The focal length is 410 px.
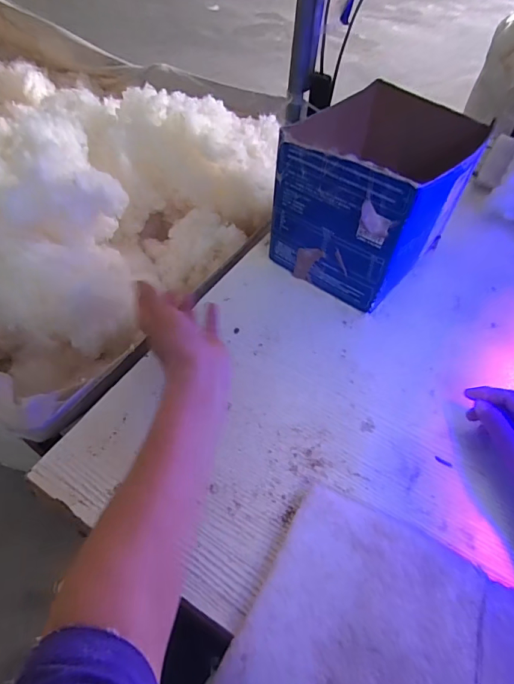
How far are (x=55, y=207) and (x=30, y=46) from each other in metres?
0.841

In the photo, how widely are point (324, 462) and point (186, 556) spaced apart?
0.503ft

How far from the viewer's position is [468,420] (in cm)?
43.8

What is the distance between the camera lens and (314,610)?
31.8 cm

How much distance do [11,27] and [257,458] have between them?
1321 millimetres

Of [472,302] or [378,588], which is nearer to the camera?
[378,588]

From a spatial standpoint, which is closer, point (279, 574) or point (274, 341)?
point (279, 574)

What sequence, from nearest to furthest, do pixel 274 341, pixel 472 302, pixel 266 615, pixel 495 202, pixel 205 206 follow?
pixel 266 615, pixel 274 341, pixel 472 302, pixel 495 202, pixel 205 206

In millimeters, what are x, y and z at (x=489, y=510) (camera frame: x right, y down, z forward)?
(214, 156, 382)

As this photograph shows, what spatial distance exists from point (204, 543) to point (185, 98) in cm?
88.4

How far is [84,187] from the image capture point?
637 millimetres

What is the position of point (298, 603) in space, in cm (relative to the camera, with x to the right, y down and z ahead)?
(3.2, 20.3, 32.1)

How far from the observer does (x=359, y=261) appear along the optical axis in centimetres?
49.7

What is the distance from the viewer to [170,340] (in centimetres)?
36.3

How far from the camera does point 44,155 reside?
0.618 metres

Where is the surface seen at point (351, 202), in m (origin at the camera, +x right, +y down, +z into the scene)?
(0.104, -0.154, 0.455)

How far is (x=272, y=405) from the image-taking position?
44.9cm

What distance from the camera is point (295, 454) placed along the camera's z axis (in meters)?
0.413

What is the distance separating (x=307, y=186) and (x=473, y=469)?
1.154 feet

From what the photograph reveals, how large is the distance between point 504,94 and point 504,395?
1832 millimetres

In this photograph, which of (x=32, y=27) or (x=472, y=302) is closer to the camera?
(x=472, y=302)

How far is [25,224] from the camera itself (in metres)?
0.614

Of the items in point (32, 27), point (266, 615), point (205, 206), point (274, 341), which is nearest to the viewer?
point (266, 615)
